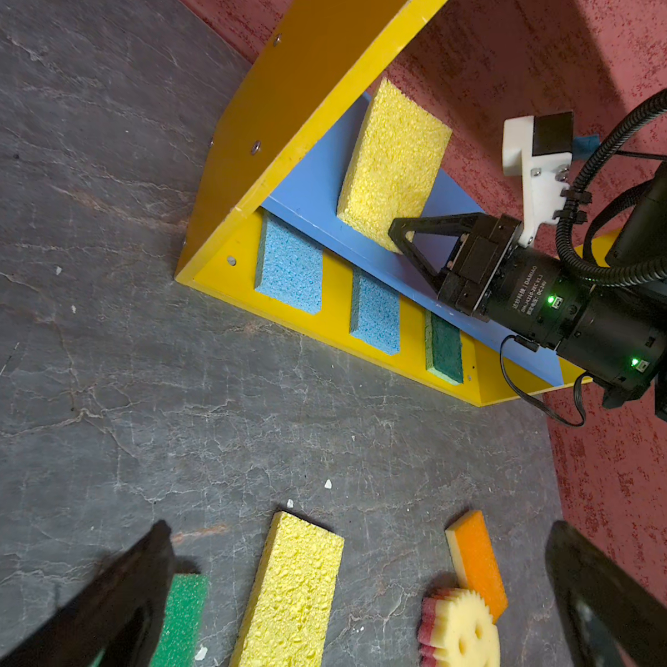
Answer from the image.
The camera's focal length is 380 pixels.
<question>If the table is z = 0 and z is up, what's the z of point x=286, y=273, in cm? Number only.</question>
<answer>2.5</answer>
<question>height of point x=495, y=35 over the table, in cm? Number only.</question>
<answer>23.8</answer>
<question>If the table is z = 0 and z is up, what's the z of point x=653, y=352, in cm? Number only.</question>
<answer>29.1</answer>
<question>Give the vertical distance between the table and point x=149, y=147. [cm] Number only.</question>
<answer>0.0</answer>
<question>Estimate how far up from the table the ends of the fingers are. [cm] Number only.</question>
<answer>24.4</answer>
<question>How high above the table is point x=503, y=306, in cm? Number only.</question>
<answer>22.4</answer>
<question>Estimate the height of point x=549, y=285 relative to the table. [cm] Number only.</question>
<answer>25.4</answer>
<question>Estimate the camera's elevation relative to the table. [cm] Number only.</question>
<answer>32.3</answer>
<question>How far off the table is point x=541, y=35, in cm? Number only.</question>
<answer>27.9</answer>
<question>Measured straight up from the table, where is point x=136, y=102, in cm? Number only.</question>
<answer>0.0</answer>
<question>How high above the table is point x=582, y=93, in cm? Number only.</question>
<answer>28.9</answer>
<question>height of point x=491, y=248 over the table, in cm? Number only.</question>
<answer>23.5</answer>
